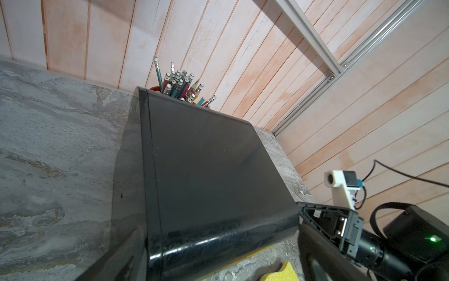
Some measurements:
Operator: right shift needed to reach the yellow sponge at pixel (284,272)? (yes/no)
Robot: Yes
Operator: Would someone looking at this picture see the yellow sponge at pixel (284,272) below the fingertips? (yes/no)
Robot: Yes
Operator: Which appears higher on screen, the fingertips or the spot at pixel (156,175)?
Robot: The spot at pixel (156,175)
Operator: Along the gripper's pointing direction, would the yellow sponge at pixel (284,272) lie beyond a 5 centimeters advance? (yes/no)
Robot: Yes
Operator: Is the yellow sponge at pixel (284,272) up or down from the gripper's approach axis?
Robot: Down
